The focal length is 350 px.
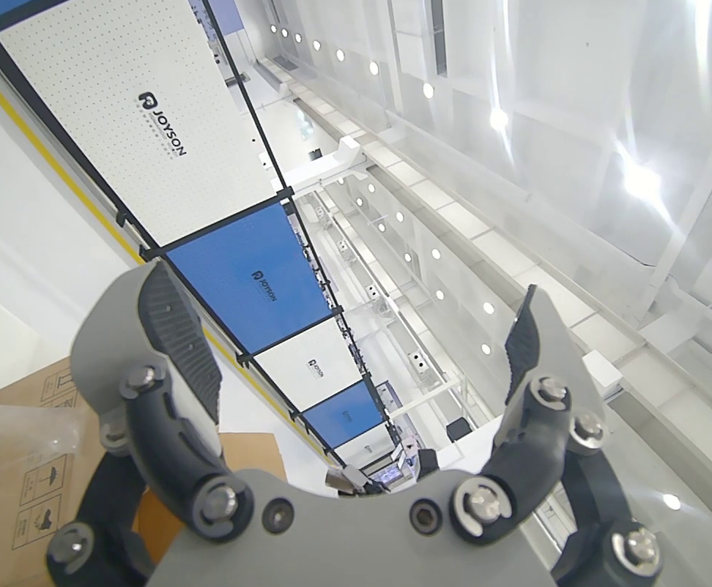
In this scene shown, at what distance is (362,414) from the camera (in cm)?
545.3

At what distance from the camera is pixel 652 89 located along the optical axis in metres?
3.719

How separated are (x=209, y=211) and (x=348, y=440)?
4.614 meters

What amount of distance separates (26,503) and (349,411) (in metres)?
5.177

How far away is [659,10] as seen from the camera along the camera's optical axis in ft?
10.478

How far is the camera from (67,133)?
1803mm

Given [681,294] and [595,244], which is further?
[595,244]

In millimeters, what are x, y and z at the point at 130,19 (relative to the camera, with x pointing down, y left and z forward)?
(-1375, 1141, 1574)

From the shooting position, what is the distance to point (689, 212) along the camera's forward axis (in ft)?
13.258

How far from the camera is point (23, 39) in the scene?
4.761 ft

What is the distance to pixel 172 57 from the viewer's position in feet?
5.772

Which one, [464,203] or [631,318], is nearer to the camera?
[631,318]

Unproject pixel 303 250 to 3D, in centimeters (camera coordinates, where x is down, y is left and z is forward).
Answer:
(-38.5, 46.2, 310.4)

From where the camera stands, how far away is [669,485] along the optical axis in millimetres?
4953

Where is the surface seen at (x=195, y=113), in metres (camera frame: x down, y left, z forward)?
(-1.086, 0.973, 2.000)

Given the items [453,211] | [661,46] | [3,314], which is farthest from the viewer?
[453,211]

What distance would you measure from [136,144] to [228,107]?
595mm

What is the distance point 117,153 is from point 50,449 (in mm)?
2252

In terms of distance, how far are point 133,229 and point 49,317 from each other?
1.262 m

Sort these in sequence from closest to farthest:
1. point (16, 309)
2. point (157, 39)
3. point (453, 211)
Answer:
point (16, 309) → point (157, 39) → point (453, 211)

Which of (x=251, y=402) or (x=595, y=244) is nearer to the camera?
(x=251, y=402)

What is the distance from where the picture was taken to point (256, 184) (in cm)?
249.7

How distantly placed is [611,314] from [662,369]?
1079 millimetres
